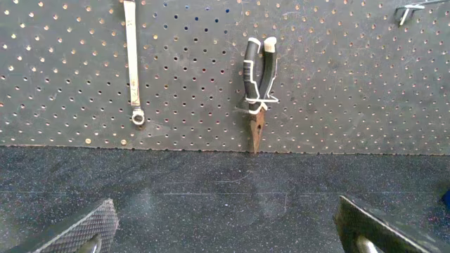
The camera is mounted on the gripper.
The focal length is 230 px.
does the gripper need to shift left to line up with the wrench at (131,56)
Yes
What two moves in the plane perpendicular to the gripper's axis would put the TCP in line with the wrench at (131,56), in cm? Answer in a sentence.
The gripper should go 13.0 centimeters left and 2.4 centimeters up.
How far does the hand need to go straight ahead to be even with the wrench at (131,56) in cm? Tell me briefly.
Around 22.7 centimeters forward.
